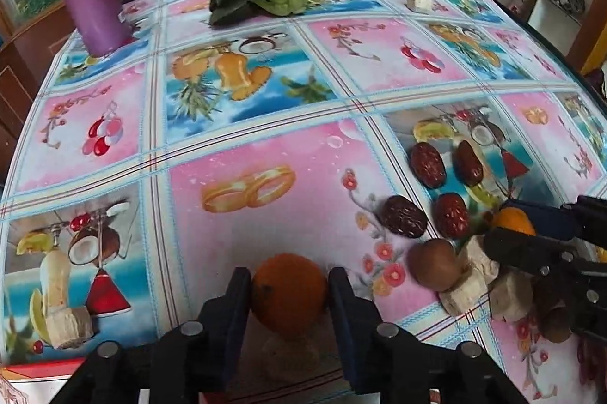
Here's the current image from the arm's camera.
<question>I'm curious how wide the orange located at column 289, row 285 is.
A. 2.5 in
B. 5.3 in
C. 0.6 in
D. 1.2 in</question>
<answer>D. 1.2 in</answer>
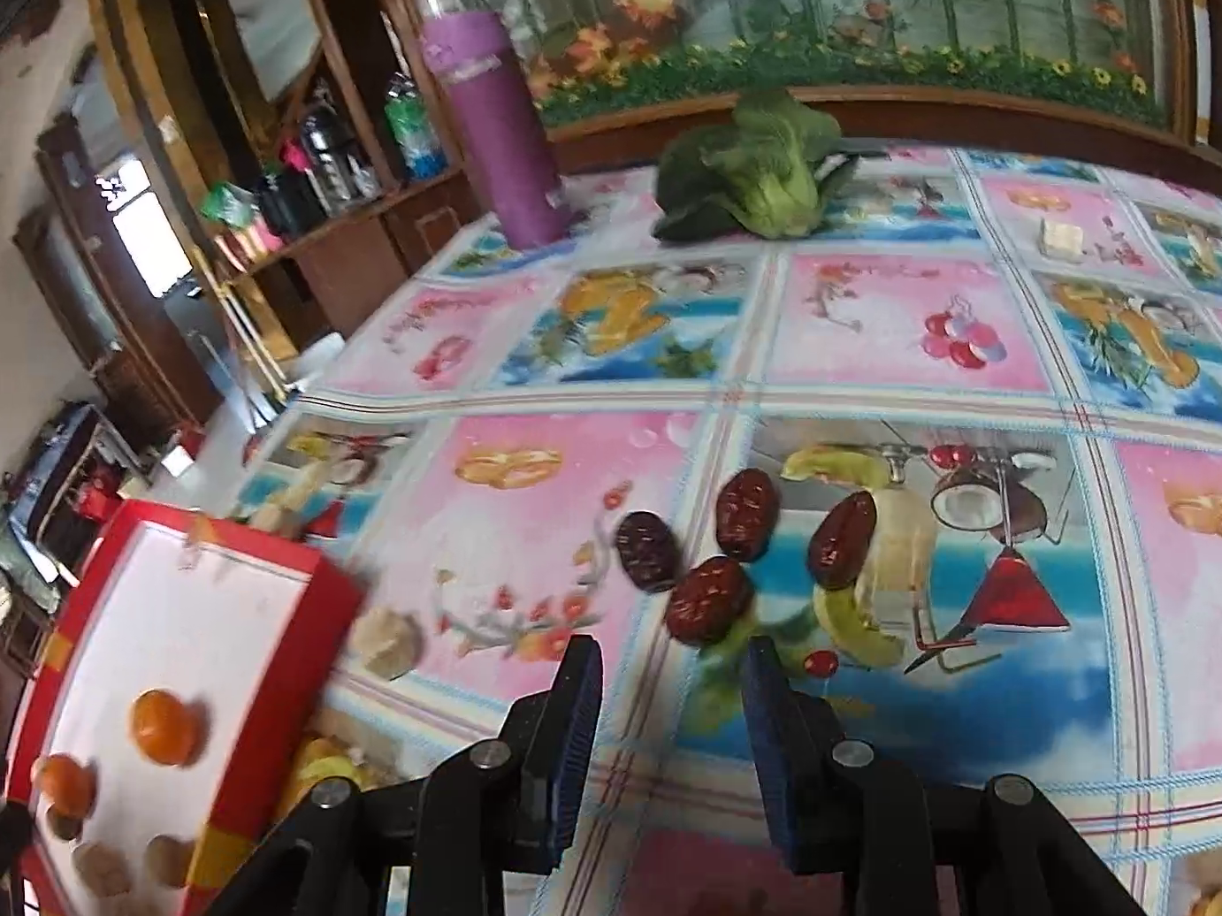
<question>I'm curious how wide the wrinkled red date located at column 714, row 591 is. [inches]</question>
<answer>0.7 in</answer>
